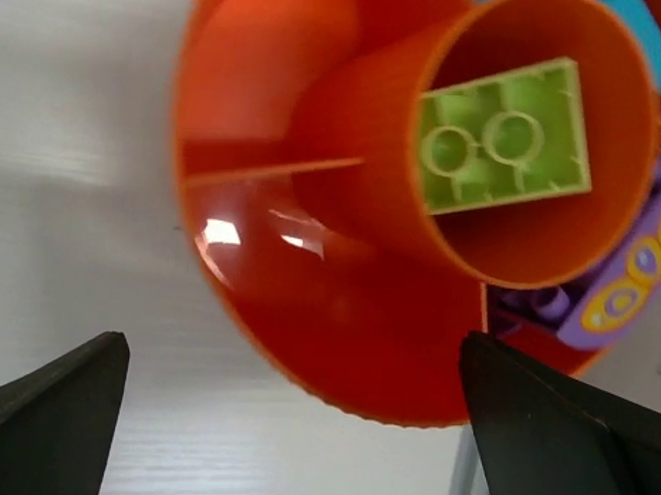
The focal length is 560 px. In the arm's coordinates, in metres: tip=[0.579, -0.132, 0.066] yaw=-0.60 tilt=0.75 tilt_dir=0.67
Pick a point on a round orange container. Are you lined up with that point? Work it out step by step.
Round orange container: pixel (334, 16)
Where the gripper would land, going straight down: (290, 342)
Error right in the picture ≈ 0.030 m
Error up in the picture ≈ 0.099 m
Picture right, in the arm's axes = (cos(yaw), sin(yaw)) = (cos(-0.60), sin(-0.60)) = (0.825, -0.565)
Picture up, in the arm's axes = (-sin(yaw), cos(yaw)) = (0.565, 0.825)
Move = error right * picture right + error up * picture up = 0.030 * (0.825, -0.565) + 0.099 * (0.565, 0.825) = (0.081, 0.065) m
New position = tip + move = (0.579, -0.132) + (0.081, 0.065) = (0.660, -0.067) m
Distance to move = sqrt(0.081^2 + 0.065^2) = 0.104 m
Lined up (within 0.02 m)? 0.104 >= 0.02, so no
